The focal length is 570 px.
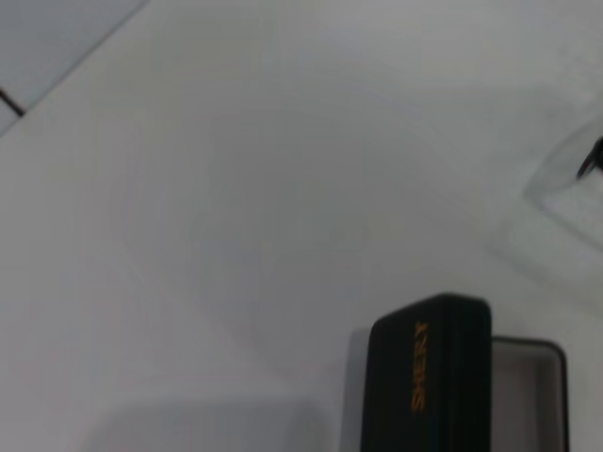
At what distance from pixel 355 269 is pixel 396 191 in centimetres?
4.7

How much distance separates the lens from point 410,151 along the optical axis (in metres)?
0.300

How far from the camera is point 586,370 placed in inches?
10.14

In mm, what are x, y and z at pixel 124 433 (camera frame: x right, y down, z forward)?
(-74, 89, 252)

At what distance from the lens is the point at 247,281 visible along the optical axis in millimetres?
276

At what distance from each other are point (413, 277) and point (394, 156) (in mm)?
66

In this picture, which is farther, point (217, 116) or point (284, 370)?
point (217, 116)

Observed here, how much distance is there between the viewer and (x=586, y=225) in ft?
0.923

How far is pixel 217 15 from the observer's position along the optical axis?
13.40 inches

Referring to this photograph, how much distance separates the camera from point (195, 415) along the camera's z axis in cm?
25.4

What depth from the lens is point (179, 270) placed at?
27.9 centimetres

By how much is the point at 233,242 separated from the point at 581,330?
0.167 m

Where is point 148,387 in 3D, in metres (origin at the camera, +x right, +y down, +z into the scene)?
(-0.066, 0.071, 0.259)

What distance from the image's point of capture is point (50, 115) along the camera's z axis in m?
0.318

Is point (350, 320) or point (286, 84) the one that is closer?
point (350, 320)

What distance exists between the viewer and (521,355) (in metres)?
0.268

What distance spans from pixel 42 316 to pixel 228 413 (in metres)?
0.100

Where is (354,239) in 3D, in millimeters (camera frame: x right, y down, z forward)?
(29, 5, 282)

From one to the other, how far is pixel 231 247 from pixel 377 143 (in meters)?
0.094

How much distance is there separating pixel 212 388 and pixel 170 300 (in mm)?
46
